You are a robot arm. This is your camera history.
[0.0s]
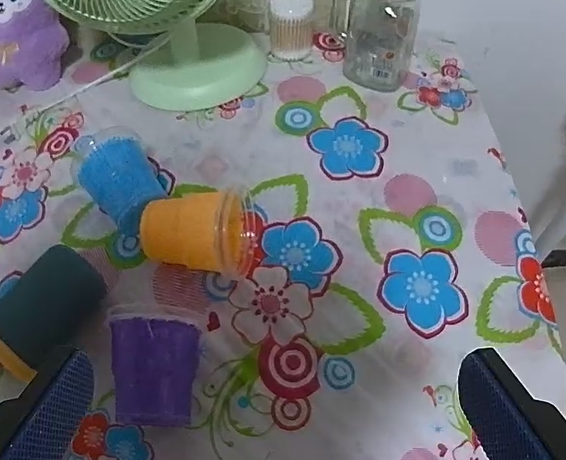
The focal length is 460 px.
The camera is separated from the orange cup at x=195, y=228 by thirty-five centimetres.
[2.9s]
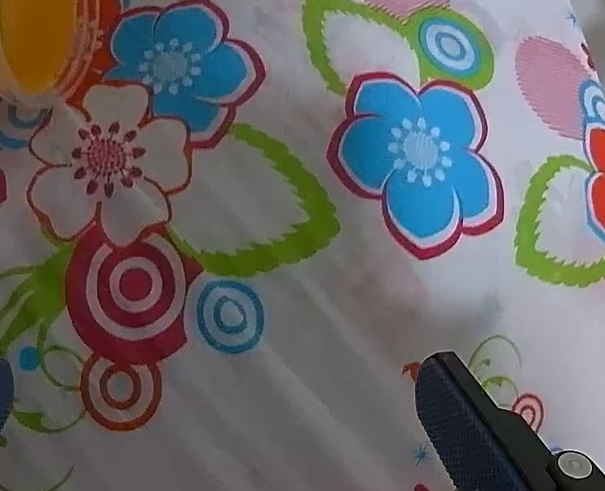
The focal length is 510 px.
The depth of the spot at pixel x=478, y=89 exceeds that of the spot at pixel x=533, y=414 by four centimetres.
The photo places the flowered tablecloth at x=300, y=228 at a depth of twenty centimetres.
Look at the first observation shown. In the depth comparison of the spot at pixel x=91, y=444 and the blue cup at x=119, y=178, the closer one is the spot at pixel x=91, y=444.
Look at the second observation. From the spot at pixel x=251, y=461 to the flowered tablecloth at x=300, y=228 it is nine centimetres.
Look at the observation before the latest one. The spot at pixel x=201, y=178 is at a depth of forty-six centimetres.
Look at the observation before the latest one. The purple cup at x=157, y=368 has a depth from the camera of twenty-nine centimetres.
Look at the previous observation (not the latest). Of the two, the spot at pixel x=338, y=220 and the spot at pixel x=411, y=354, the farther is the spot at pixel x=338, y=220.
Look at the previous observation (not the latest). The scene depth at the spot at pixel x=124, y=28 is forty-two centimetres.
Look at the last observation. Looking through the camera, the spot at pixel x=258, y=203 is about twenty centimetres away.
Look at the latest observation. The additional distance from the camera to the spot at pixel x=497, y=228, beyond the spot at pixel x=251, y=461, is four centimetres.
